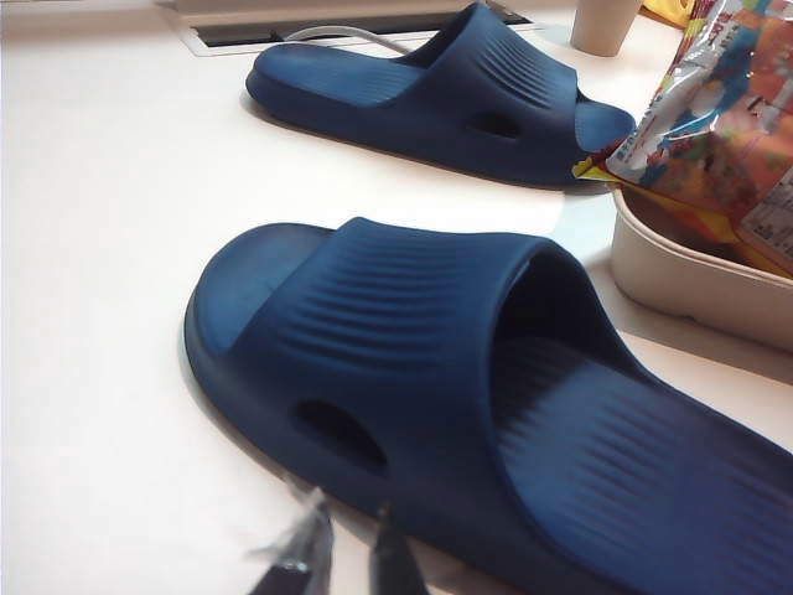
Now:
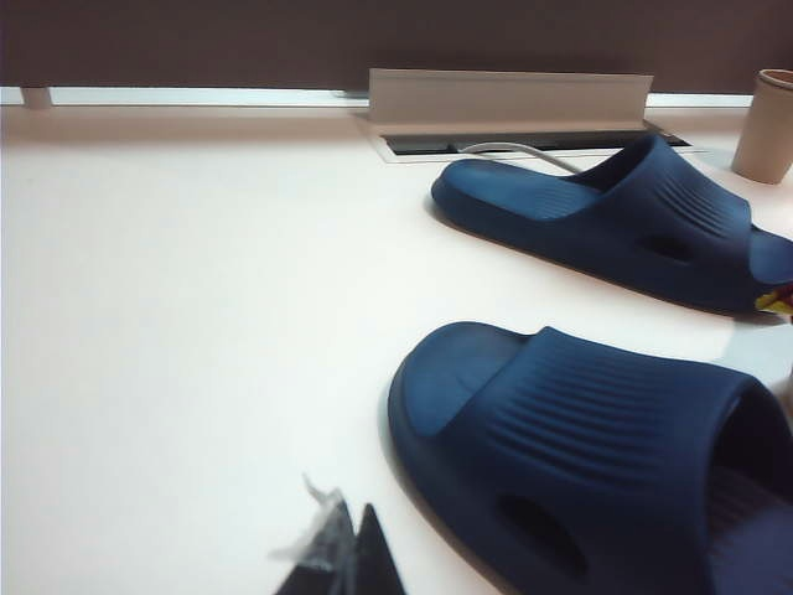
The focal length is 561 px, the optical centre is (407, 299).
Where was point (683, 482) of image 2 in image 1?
[467, 357]
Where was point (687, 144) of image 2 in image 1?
[528, 21]
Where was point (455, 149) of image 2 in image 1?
[279, 37]
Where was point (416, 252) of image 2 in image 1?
[231, 154]
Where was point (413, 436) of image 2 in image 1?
[207, 356]
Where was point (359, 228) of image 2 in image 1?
[162, 133]
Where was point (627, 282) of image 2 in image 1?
[461, 166]
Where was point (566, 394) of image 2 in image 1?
[362, 284]
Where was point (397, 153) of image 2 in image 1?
[210, 45]
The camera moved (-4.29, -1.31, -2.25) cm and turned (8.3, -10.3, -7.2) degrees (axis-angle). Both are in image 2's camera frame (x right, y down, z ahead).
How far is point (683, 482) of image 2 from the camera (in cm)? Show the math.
In image 1: (467, 357)
Lens distortion: small
Without the rotation = (467, 357) rotated by (-8.3, 10.3, 7.2) degrees = (562, 459)
Parallax in x = 562 − 683 = -121 px
Pixels from centre = 562 − 407 = 155 px
Depth = (focal length × move right − pixels from centre × move ahead) / parallax = (561 × (-4.29) − 155 × (-2.25)) / (-121) = (-2406.69 − (-348.75)) / (-121) = -2057.94 / (-121) = 17.0 cm
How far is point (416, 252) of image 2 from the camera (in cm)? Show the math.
In image 1: (231, 154)
Lens distortion: small
Without the rotation = (231, 154) rotated by (-8.3, 10.3, 7.2) degrees = (353, 228)
Parallax in x = 353 − 416 = -63 px
Pixels from centre = 353 − 407 = -54 px
Depth = (focal length × move right − pixels from centre × move ahead) / parallax = (561 × (-4.29) − (-54) × (-2.25)) / (-63) = (-2406.69 − 121.5) / (-63) = -2528.19 / (-63) = 40.1 cm
